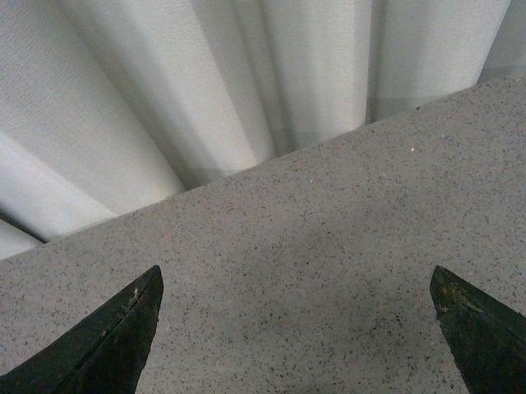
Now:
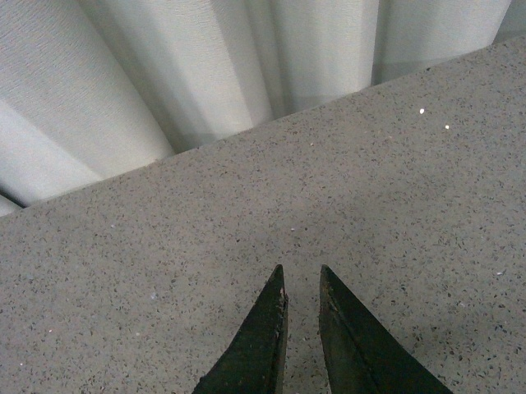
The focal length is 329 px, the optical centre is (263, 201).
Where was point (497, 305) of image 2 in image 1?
hidden
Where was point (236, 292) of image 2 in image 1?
[244, 324]
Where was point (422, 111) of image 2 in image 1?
[412, 149]
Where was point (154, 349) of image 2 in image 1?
[169, 379]
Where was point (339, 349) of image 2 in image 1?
on the gripper
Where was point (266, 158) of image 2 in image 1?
[269, 194]
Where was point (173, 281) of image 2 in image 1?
[185, 314]
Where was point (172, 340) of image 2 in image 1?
[185, 370]
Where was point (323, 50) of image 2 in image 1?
[320, 94]
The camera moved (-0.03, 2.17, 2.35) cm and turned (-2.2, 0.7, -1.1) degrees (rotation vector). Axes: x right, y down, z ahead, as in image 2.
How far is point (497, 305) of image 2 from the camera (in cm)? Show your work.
Match in image 1: hidden, so can't triangulate
Depth ≈ 21.3 cm
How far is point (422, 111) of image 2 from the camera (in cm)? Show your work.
Match in image 1: (412, 149)
Lens distortion: small
Without the rotation = (412, 149) rotated by (2.2, -0.7, 1.1) degrees = (409, 139)
Disparity in y = 139 − 111 = 28 px
Pixels from centre = 139 − 201 = -62 px
Depth = (focal length × move down − pixels from centre × move ahead) ÷ disparity = (329 × 2.17 − (-62) × 2.35) ÷ 28 = (713.93 − (-145.7)) ÷ 28 = 859.63 ÷ 28 = 30.7 cm
